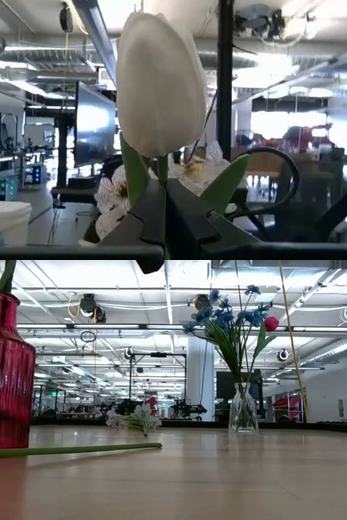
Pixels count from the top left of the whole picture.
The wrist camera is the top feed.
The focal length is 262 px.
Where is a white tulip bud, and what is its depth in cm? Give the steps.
Location: (159, 80)
Edge pixels: (116, 84), (205, 84)
Span in pixels = 205 − 116 = 89 px
Real span ≈ 3.5 cm
Depth = focal length × real span ÷ span in pixels = 262 × 3.5 ÷ 89 = 10.3 cm
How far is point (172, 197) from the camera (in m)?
0.085
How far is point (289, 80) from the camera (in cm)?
461.5
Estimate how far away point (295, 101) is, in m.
4.916
